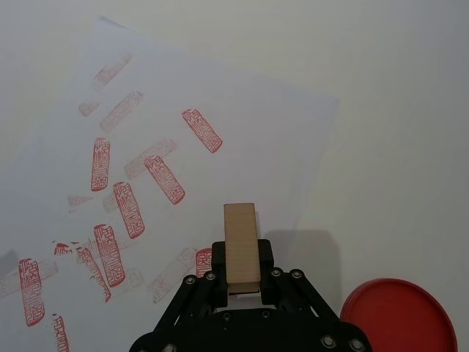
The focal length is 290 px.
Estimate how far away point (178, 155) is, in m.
0.21
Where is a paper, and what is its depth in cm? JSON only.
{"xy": [160, 135], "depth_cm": 21.8}
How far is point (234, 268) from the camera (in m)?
0.15
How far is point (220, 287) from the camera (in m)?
0.14
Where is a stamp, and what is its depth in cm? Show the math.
Position in the image: (160, 171)
Opposite edges: (158, 183), (172, 173)
Span in pixels = sqrt((172 - 158)^2 + (183 - 173)^2) = 17 px
Physical span ≈ 1.2 cm
Distance = focal length * physical span / span in pixels = 290 * 1.2 / 17 = 20.5 cm
